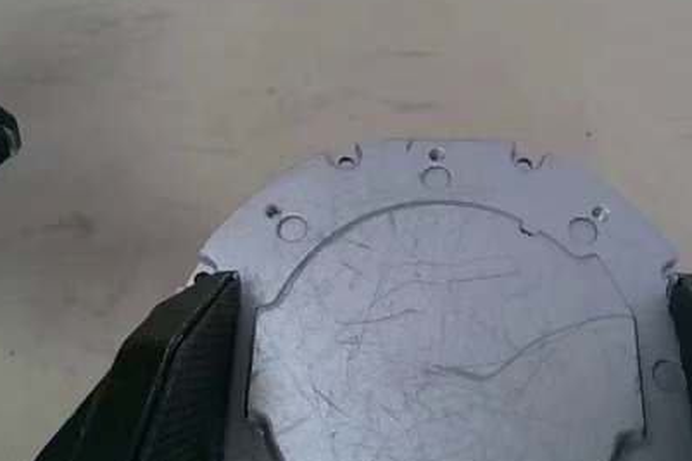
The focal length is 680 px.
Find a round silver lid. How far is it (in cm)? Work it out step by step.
Position in the image: (461, 430)
Opposite edges: (236, 374), (682, 376)
Apparent size = √((682 - 236)² + (376 - 374)²) = 446 px
True size ≈ 6.2 cm
Distance from the camera = focal length × true size / apparent size = 680 × 6.2 / 446 = 9.5 cm
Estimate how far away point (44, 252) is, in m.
0.151
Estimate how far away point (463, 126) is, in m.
0.176
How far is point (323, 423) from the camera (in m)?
0.089
